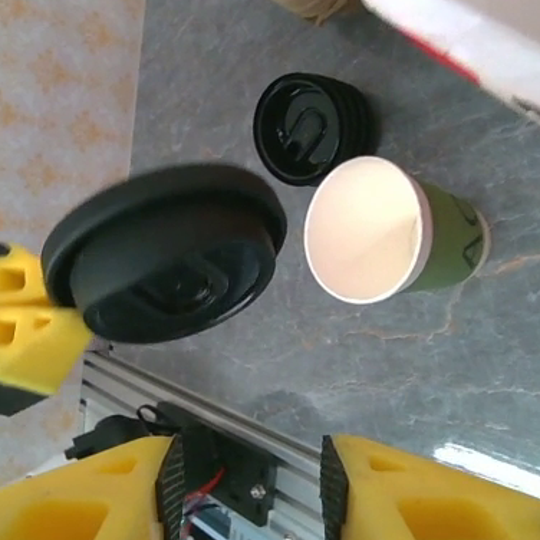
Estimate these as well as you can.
Question: To spot the green paper cup near the end of an edge-to-edge sweep of the photo, should the sweep begin at the right or left edge?
Answer: Left.

Question: Was the camera aimed too far left to have the green paper cup centred?
Answer: Yes.

